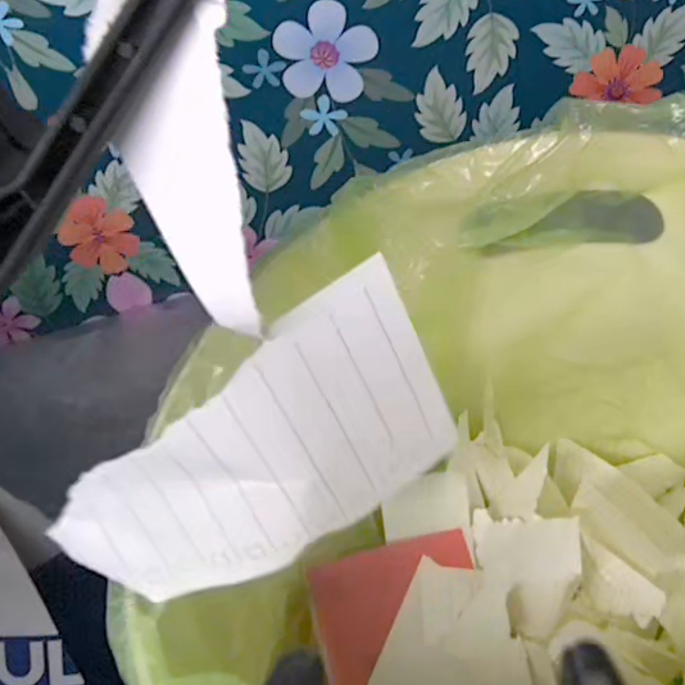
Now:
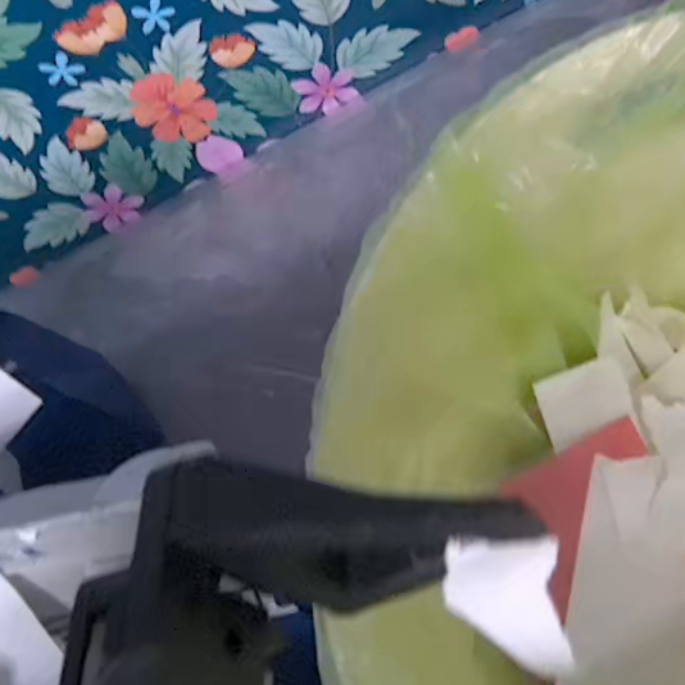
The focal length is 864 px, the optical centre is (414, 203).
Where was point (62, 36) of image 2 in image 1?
hidden
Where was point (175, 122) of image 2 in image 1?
[95, 249]
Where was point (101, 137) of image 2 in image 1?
hidden
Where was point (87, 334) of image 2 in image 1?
out of view
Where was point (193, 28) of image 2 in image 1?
hidden
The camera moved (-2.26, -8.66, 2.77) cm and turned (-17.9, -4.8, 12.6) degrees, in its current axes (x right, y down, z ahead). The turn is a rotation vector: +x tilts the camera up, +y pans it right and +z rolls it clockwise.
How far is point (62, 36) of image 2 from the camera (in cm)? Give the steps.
In image 1: hidden, so can't triangulate
Depth by eye ≈ 70.3 cm
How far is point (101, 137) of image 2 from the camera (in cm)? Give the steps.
In image 1: hidden, so can't triangulate
Depth by eye ≈ 79.0 cm
